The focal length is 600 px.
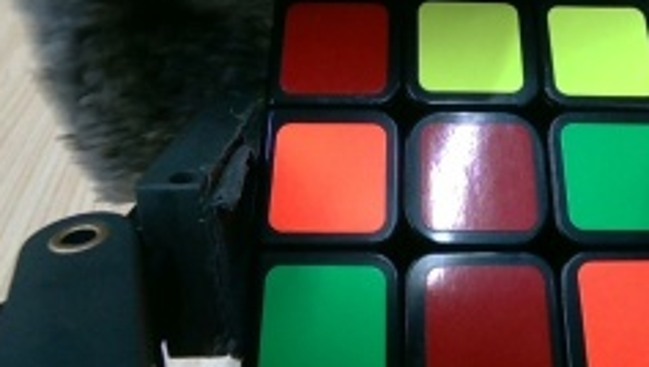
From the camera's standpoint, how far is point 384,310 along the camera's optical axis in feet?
0.258

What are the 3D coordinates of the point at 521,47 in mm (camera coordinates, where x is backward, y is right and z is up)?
(-88, 31, 21)

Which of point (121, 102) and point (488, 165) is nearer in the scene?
point (488, 165)

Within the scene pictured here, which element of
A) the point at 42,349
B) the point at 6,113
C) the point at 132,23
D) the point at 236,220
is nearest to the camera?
the point at 42,349

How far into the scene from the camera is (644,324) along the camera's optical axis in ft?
0.239

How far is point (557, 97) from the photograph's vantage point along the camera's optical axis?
0.279ft

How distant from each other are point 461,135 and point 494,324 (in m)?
0.027

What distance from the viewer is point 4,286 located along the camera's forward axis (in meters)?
0.233

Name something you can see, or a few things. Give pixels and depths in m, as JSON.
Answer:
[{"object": "black puzzle cube", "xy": [475, 204], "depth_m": 0.082}]

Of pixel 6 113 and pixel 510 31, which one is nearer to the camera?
pixel 510 31

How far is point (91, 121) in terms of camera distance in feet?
0.388

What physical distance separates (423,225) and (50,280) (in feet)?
0.146

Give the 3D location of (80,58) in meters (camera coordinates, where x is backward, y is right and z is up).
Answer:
(-0.109, -0.041, 0.022)

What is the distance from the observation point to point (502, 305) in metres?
0.076

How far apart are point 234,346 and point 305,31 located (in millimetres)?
47

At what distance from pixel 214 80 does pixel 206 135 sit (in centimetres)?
4.0

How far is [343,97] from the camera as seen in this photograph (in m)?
0.090

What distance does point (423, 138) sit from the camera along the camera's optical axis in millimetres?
87
